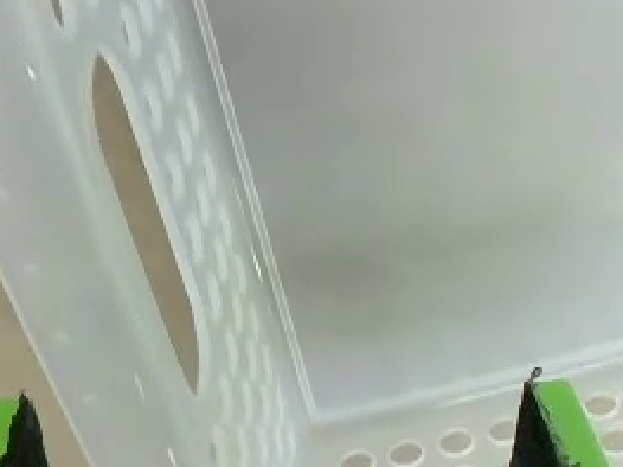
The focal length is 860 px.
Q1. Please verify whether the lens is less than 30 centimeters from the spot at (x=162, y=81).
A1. Yes

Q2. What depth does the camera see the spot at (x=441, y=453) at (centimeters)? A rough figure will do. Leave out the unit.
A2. 20

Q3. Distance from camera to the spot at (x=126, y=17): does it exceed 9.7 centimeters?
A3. Yes

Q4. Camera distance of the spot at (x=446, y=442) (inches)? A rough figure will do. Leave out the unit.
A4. 8

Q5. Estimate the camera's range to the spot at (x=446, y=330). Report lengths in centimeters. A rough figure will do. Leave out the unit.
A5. 20

